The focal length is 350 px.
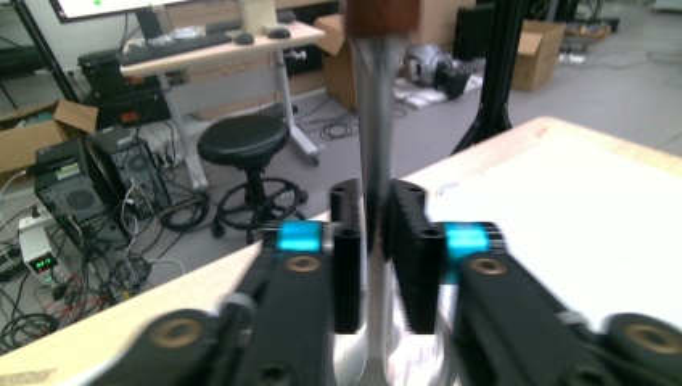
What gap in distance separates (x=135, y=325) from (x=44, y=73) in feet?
8.821

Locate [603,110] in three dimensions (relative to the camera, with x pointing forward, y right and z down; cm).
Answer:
(225.2, 171.0, -54.1)

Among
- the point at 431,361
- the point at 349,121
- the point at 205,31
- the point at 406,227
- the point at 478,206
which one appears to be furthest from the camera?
the point at 349,121

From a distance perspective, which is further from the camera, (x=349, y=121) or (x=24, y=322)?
(x=349, y=121)

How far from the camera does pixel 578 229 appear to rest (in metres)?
0.424

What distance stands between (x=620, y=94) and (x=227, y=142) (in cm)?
272.1

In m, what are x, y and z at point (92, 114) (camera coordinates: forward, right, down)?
(2.168, -1.558, -0.490)

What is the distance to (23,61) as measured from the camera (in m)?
2.155

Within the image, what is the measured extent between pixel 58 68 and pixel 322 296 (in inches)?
117.11

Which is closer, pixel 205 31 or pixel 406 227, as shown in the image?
pixel 406 227

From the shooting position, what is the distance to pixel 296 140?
2017mm

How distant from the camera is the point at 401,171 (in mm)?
1809

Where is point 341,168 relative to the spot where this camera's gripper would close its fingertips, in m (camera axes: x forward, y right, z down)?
(1.738, -0.007, -0.140)

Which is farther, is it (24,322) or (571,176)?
(24,322)

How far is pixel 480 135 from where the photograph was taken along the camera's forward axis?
1556 mm

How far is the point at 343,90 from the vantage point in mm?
2455

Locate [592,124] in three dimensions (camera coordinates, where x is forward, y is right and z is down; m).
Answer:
(2.099, 1.525, -0.416)

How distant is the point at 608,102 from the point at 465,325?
9.770 ft

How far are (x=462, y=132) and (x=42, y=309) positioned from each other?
2139mm

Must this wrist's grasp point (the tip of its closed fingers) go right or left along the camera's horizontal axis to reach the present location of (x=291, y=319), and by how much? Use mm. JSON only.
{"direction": "left", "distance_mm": 17}

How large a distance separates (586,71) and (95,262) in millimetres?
3581

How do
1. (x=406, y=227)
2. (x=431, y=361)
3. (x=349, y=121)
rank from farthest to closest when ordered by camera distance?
1. (x=349, y=121)
2. (x=431, y=361)
3. (x=406, y=227)

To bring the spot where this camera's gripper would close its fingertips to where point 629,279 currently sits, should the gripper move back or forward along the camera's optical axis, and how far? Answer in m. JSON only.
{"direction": "forward", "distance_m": 0.246}

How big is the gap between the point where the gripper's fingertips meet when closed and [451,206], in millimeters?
389

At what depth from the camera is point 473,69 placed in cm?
303.2

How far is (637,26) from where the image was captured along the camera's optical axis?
12.895 feet

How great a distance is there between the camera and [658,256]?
38.0 centimetres
